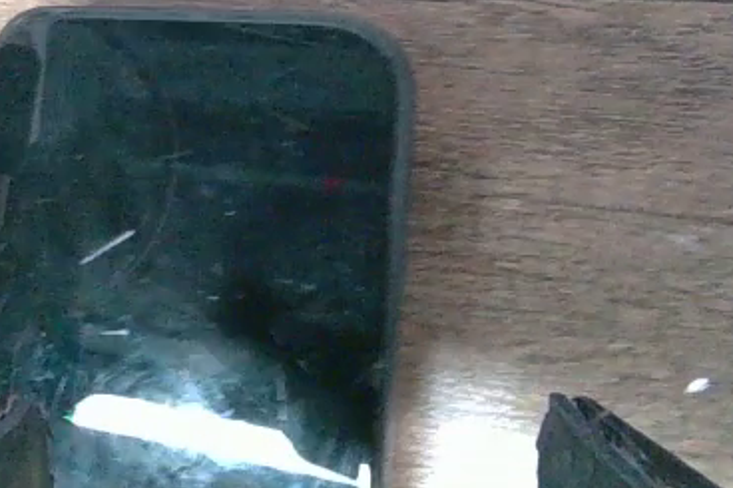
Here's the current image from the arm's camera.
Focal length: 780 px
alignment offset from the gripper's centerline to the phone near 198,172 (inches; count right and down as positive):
(-0.6, -0.9)
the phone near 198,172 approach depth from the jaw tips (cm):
3.2
